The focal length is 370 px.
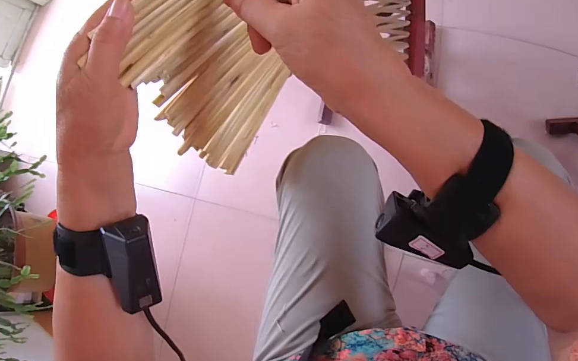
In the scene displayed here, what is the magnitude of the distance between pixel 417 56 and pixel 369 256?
0.35 metres

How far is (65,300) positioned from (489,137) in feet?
1.02

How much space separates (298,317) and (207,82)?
27.6cm

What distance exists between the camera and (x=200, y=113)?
1.198 feet

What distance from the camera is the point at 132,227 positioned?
215 mm

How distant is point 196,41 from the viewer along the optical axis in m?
0.27

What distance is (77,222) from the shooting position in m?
0.22

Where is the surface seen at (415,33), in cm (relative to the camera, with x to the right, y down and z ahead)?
(22.1, -25.8, 57.1)

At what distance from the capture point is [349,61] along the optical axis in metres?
0.17

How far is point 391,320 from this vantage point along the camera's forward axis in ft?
1.42

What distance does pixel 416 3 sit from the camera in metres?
0.58

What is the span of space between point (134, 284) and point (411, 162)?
18.8 centimetres

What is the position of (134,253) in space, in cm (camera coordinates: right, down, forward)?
(-9.7, 4.5, 21.1)

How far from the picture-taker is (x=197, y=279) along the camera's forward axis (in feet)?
3.42

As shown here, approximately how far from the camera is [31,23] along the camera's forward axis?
1965mm

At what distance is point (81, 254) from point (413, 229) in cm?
22.9

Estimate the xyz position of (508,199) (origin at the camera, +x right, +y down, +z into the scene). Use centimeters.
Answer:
(11.8, 0.7, 17.0)
